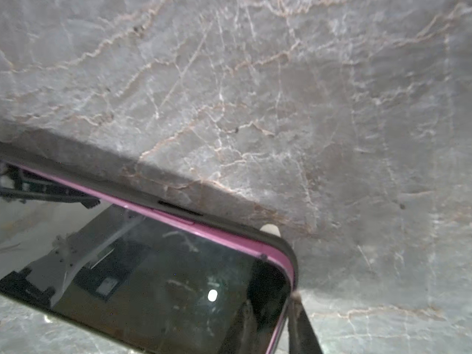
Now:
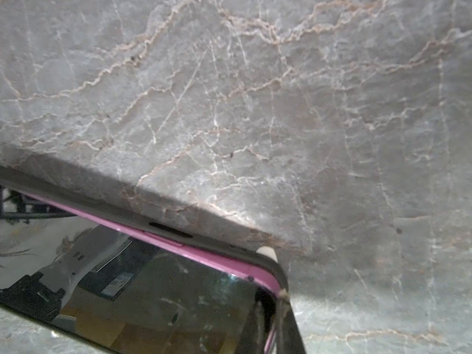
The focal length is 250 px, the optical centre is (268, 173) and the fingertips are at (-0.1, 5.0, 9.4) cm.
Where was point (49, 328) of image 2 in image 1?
[44, 313]
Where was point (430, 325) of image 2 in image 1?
[431, 300]
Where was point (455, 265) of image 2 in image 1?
[456, 240]
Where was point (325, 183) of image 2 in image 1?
[331, 158]
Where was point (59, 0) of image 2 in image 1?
out of view
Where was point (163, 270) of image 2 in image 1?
[171, 251]
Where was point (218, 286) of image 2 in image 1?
[229, 266]
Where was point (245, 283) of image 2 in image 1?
[257, 261]
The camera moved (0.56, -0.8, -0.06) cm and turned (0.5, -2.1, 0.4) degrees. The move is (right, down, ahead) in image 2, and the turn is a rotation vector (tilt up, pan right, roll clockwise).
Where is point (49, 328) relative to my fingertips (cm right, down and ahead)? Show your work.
In image 1: (44, 313)
Lens distortion: small
Corrected for the turn = (44, 313) rotated by (-0.5, 2.1, -0.4) degrees = (60, 313)
Disparity in y = 313 − 328 = -15 px
Pixels from centre = 313 − 173 = 140 px
Depth = (focal length × move down − pixels from centre × move ahead) / disparity = (250 × (-0.8) − 140 × (-0.06)) / (-15) = (-200 − (-8.4)) / (-15) = -191.6 / (-15) = 12.8 cm
Right of the camera ≈ -11.3 cm
Down from the camera ≈ 7.5 cm
From the fingertips = (right, down, depth) − fingertips = (-11.3, 7.5, 12.8) − (-0.1, 5.0, 9.4) = (-11.2, 2.5, 3.4) cm
Between the fingers? no
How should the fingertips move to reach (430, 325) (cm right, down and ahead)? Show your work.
In image 1: (431, 300)
Lens distortion: small
Corrected for the turn = (431, 300) rotated by (-0.5, 2.1, -0.4) degrees = (446, 305)
Disparity in y = 305 − 325 = -20 px
Pixels from centre = 305 − 173 = 132 px
Depth = (focal length × move down − pixels from centre × move ahead) / disparity = (250 × (-0.8) − 132 × (-0.06)) / (-20) = (-200 − (-7.92)) / (-20) = -192.08 / (-20) = 9.6 cm
Right of the camera ≈ 6.2 cm
Down from the camera ≈ 5.5 cm
From the fingertips = (right, down, depth) − fingertips = (6.2, 5.5, 9.6) − (-0.1, 5.0, 9.4) = (6.3, 0.5, 0.2) cm
Between the fingers? no
